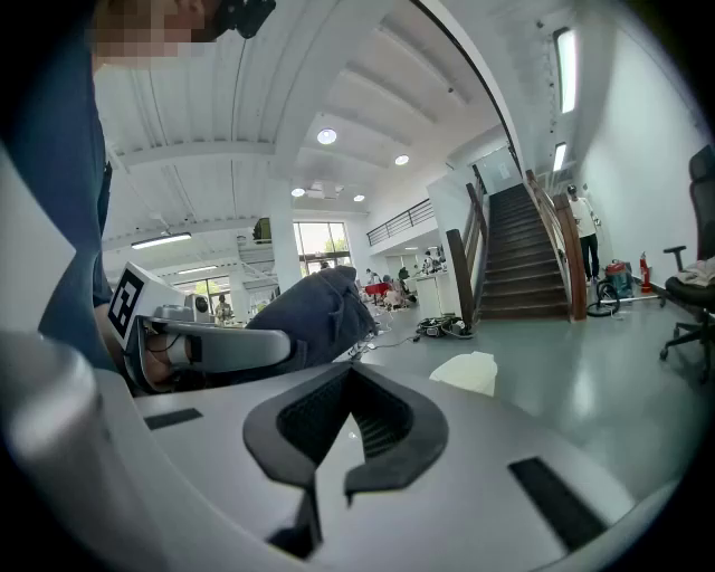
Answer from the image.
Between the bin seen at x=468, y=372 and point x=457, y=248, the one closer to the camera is the bin seen at x=468, y=372.
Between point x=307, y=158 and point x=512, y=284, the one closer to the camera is point x=512, y=284.
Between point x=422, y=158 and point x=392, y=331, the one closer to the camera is point x=392, y=331.
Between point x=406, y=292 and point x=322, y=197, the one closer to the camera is point x=406, y=292.
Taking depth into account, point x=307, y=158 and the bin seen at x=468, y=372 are 21.6 feet apart.
